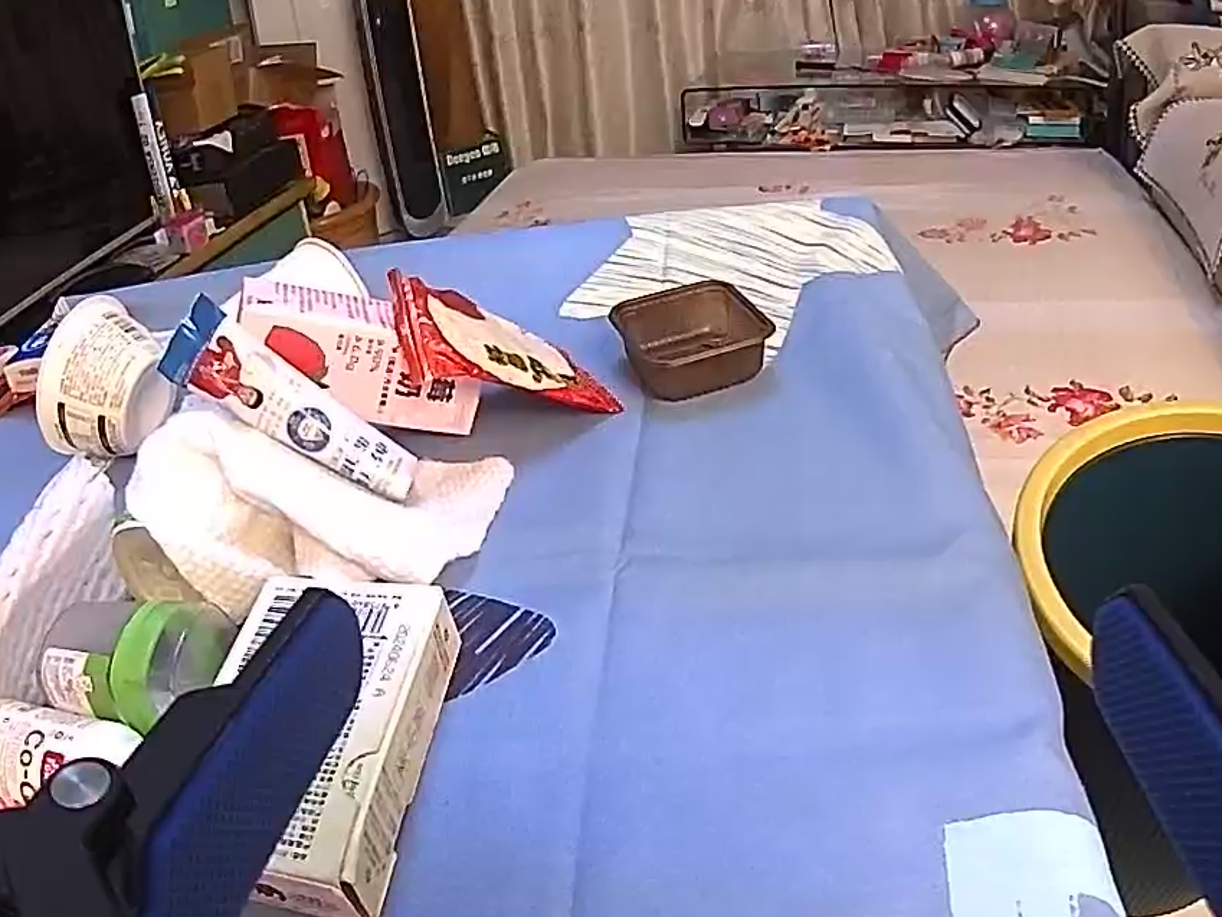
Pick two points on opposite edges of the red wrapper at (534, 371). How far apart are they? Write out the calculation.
True size ≈ 11.5 cm
Endpoints: (395, 319), (621, 404)
Size in pixels = √((621 − 395)² + (404 − 319)²) = 241 px
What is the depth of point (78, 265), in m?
1.672
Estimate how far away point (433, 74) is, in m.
2.628
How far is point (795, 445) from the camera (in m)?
0.389
